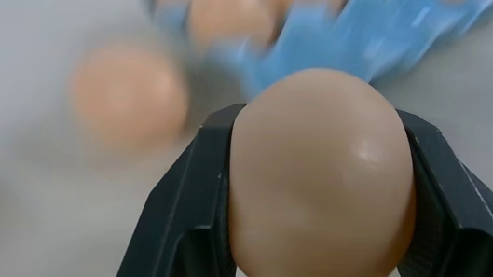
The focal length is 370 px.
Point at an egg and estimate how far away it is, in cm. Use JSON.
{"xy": [323, 195], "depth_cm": 6.2}
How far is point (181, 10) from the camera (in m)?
0.184
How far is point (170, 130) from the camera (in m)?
0.147
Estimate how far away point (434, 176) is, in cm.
6.4
